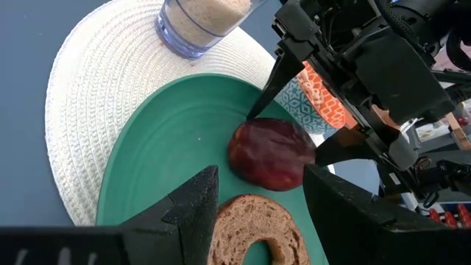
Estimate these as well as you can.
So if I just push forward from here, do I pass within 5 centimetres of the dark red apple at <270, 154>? yes
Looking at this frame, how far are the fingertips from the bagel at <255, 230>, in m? Distance is 0.096 metres.
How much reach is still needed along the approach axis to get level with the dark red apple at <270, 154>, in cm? The dark red apple at <270, 154> is 9.1 centimetres ahead.
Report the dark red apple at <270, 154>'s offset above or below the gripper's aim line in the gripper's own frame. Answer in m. The gripper's vertical error to the dark red apple at <270, 154>, expressed in its own frame, is 0.030 metres down.
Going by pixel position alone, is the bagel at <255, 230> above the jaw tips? No.
